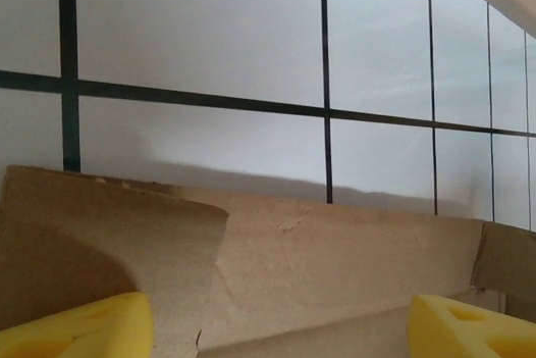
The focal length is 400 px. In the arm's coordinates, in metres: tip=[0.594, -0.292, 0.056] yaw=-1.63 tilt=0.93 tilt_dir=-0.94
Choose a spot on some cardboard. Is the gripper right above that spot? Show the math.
Cardboard: pixel (74, 241)
Going straight down, the gripper lands at: (211, 294)
Offset right in the picture ≈ -0.035 m
Offset up in the picture ≈ 0.017 m
Picture right, in the arm's axes = (cos(yaw), sin(yaw)) = (cos(-1.63), sin(-1.63)) = (-0.059, -0.998)
Picture up, in the arm's axes = (-sin(yaw), cos(yaw)) = (0.998, -0.059)
Move = offset right × picture right + offset up × picture up = -0.035 × (-0.059, -0.998) + 0.017 × (0.998, -0.059) = (0.019, 0.034) m
Goal = tip + move = (0.594, -0.292) + (0.019, 0.034) = (0.613, -0.258) m
Distance to move = √(0.019² + 0.034²) = 0.039 m
Lined up (within 0.02 m)? 0.039 ≥ 0.02, so no
